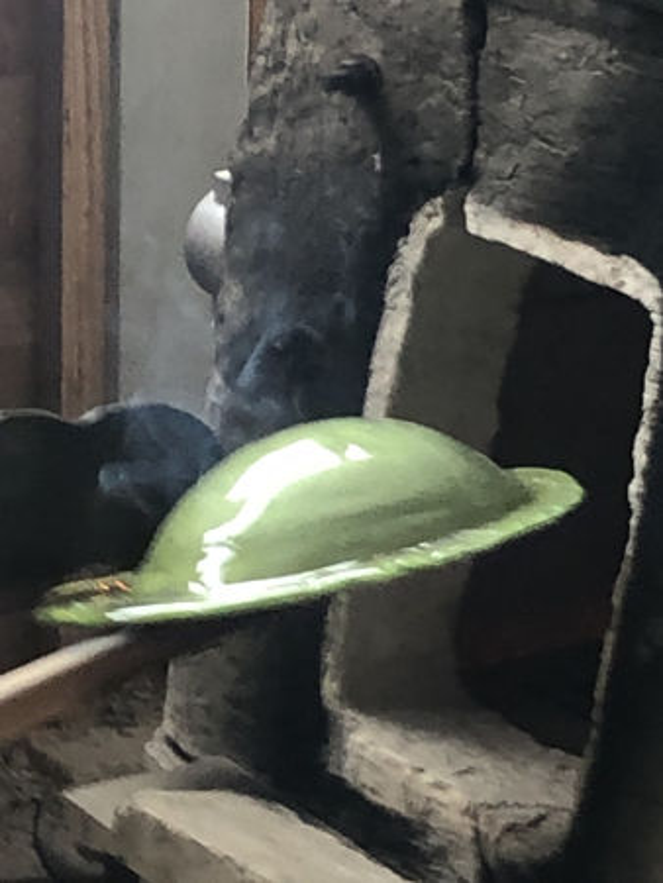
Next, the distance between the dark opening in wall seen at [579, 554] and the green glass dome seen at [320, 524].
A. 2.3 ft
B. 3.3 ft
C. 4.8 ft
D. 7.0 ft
A
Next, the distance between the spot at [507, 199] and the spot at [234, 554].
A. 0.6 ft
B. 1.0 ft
B
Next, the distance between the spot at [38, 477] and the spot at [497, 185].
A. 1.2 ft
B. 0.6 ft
A
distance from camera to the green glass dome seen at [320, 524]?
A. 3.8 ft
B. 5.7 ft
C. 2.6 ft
B
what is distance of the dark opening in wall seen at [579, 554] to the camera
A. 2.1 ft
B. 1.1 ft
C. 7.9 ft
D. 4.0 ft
C
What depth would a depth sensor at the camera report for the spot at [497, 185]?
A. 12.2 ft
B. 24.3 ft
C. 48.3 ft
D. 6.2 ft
D
